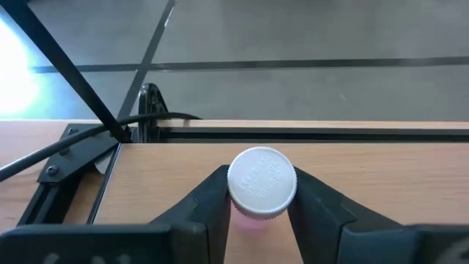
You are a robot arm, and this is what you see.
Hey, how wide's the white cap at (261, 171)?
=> 2.5 cm
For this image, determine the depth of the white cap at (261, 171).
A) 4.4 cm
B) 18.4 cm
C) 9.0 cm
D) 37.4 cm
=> C)
